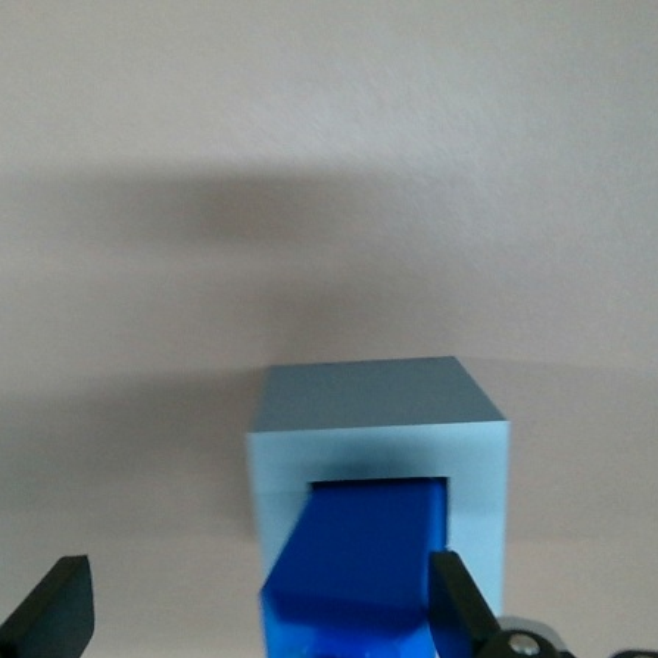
**The small bright-blue plastic block located at (345,592) relative to the end effector axis, up/down, as seen from the wrist camera?**
1.1 cm down.

**Should the TCP slide left or right to align with the small bright-blue plastic block located at (345,592)?**
Right.

**From where this photo was taken, how far away is the small bright-blue plastic block located at (345,592)?**
15.3 cm.

